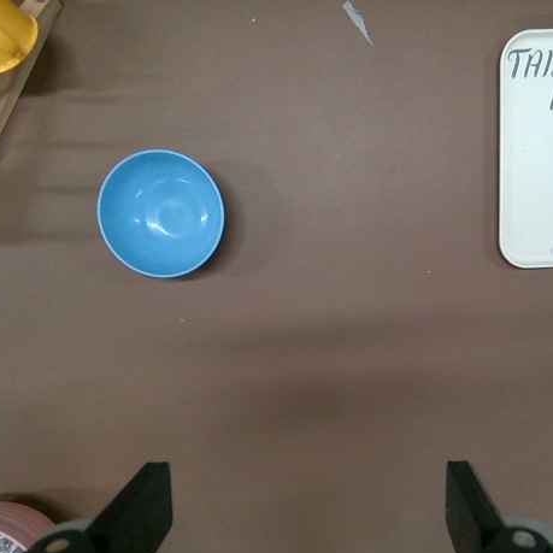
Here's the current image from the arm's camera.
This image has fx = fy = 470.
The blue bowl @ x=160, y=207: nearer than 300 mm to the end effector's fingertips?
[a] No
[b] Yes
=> a
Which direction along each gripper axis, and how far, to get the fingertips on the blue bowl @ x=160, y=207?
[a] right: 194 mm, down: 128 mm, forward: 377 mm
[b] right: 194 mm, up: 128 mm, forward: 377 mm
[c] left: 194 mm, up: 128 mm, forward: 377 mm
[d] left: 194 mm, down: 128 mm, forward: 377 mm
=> c
